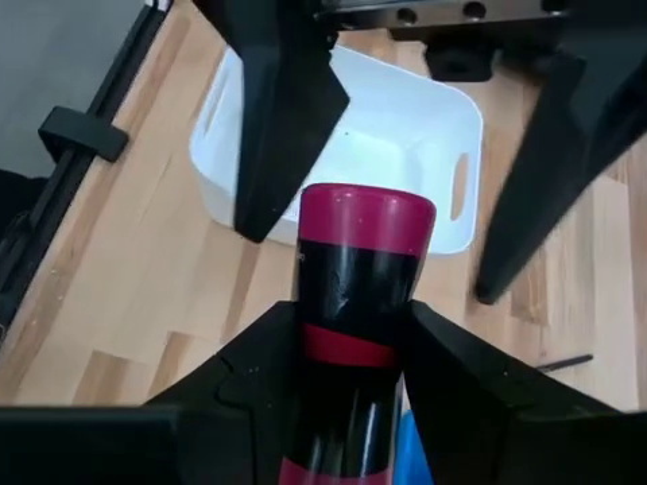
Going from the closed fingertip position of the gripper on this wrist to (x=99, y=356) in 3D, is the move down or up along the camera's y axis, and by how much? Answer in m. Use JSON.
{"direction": "down", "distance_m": 0.057}

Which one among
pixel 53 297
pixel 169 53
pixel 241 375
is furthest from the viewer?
pixel 169 53

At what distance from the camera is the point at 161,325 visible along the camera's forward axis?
30.4cm

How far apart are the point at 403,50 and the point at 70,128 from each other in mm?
325

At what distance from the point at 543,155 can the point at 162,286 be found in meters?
0.28

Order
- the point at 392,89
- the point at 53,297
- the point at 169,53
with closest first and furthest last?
the point at 53,297 < the point at 392,89 < the point at 169,53

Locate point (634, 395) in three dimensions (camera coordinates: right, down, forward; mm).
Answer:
(274, 135, 391)

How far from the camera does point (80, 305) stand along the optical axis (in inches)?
11.54

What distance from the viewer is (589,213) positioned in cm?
45.0

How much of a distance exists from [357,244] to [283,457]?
5.2 centimetres

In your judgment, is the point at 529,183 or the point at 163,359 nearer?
the point at 529,183

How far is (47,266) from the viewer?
0.29 m

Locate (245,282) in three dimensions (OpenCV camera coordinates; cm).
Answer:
(-5.9, 3.0, 33.1)

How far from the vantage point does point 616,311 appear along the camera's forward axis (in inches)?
16.44

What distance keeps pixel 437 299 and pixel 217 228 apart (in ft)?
0.62

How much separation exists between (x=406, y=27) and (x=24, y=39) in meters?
1.56

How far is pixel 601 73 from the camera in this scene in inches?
3.52

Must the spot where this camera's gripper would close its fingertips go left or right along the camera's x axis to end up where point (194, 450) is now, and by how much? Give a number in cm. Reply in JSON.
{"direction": "left", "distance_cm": 1.8}

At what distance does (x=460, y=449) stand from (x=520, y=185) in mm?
54

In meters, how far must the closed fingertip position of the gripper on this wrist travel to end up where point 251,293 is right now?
0.23

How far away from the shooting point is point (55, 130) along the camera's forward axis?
0.32 metres

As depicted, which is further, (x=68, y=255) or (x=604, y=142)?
(x=68, y=255)

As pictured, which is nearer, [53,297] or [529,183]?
[529,183]

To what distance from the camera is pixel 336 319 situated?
9.7 cm

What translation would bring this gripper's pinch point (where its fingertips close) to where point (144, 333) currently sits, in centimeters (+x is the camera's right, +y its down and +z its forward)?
(-13.1, 4.4, 19.0)

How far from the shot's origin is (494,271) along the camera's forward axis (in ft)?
0.30

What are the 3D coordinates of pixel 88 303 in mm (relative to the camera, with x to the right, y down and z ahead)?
(-163, 42, 295)
